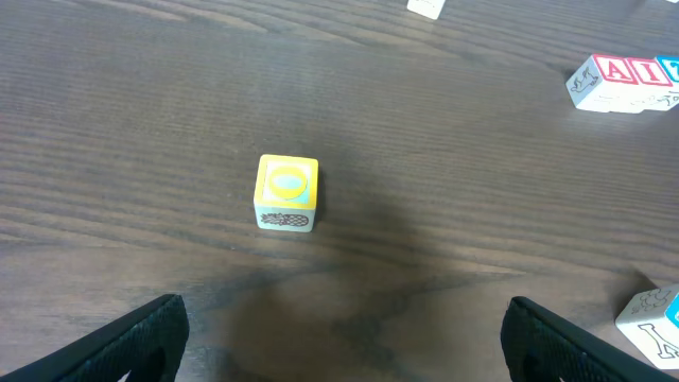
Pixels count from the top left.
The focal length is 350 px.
depth at pixel [12, 86] ... 21.0 cm
pixel [510, 22] camera depth ... 32.3 cm
spatial distance the yellow cube at [288, 191] to pixel [507, 215] ... 14.1 cm
